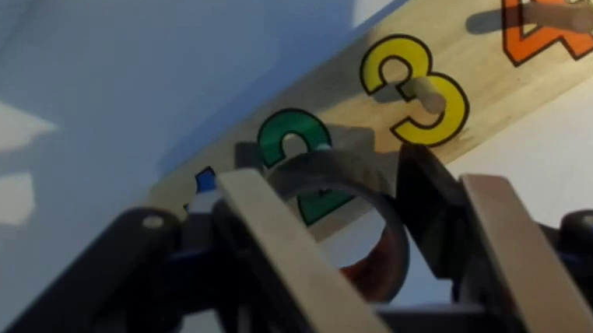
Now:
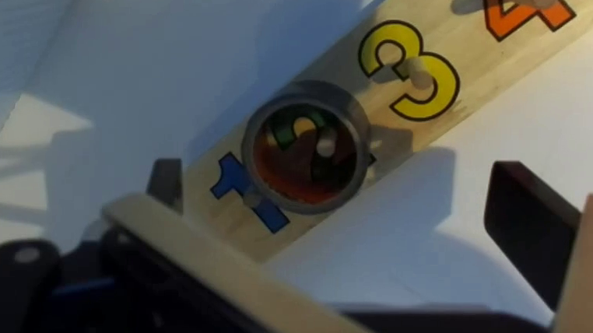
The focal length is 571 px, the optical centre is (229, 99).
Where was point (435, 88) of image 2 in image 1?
[442, 112]
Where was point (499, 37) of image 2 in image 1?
[516, 62]
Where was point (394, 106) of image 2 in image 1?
[395, 129]
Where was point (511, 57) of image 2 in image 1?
[527, 85]
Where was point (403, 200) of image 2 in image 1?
hidden
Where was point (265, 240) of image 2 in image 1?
hidden
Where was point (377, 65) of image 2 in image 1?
[380, 83]
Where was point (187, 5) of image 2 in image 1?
[171, 3]
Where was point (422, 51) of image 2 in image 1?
[431, 71]
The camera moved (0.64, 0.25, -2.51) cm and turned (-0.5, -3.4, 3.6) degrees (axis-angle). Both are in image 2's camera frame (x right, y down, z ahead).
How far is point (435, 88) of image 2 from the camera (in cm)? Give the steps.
Same point in image 1: (442, 112)
Lens distortion: small
With the camera's turn undone = (442, 112) rotated by (0.5, 3.4, -3.6) degrees = (482, 92)
Shift in x = 482 − 435 = 47 px
Pixels from centre = 482 − 229 = 253 px
Depth = (focal length × move right − pixels from centre × move ahead) / shift = (571 × 0.64 − 253 × (-2.51)) / 47 = (365.44 − (-635.03)) / 47 = 1000.47 / 47 = 21.3 cm
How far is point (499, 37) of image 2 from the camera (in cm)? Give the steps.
Same point in image 1: (516, 62)
Lens distortion: small
With the camera's turn undone = (516, 62) rotated by (0.5, 3.4, -3.6) degrees = (557, 36)
Shift in x = 557 − 499 = 58 px
Pixels from centre = 557 − 229 = 328 px
Depth = (focal length × move right − pixels from centre × move ahead) / shift = (571 × 0.64 − 328 × (-2.51)) / 58 = (365.44 − (-823.28)) / 58 = 1188.72 / 58 = 20.5 cm
